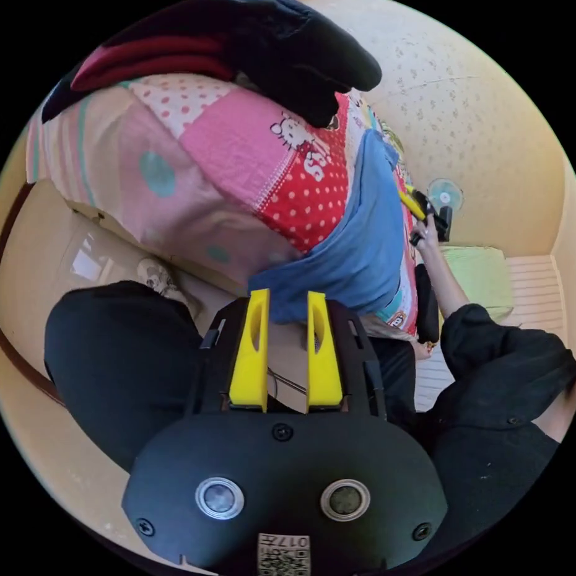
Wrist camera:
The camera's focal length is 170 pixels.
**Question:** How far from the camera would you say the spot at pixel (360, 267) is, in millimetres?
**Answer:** 301

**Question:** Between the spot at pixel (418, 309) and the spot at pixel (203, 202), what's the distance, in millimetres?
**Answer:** 859

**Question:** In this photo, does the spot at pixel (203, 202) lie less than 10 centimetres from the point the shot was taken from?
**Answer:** no

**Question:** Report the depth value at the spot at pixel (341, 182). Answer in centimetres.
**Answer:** 26.0

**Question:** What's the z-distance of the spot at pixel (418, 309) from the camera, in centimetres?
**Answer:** 65.4

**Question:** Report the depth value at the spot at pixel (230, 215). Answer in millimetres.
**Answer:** 211

